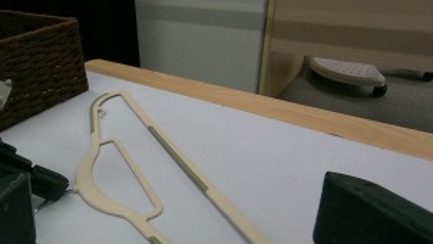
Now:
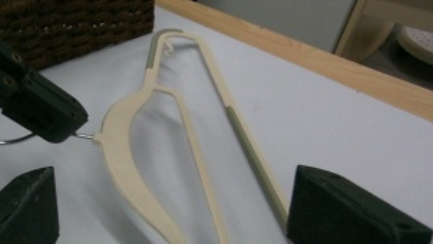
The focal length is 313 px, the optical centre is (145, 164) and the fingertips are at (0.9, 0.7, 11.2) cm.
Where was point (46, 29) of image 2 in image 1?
[11, 99]
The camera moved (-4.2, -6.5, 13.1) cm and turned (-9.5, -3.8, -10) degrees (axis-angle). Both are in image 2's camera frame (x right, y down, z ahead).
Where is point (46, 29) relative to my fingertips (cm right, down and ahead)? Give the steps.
In image 1: (11, 99)
Lens distortion: small
Corrected for the turn = (11, 99) rotated by (9.5, 3.8, 10) degrees = (46, 23)
Shift in y = 23 - 29 = -6 px, too small to triangulate
Depth ≈ 30.9 cm
Right of the camera ≈ -9.9 cm
Down from the camera ≈ -13.5 cm
Offset = (right, down, depth) - fingertips = (-9.9, -13.5, 30.9) - (0.9, 0.7, 11.2) = (-10.8, -14.2, 19.7) cm
Between the fingers? no
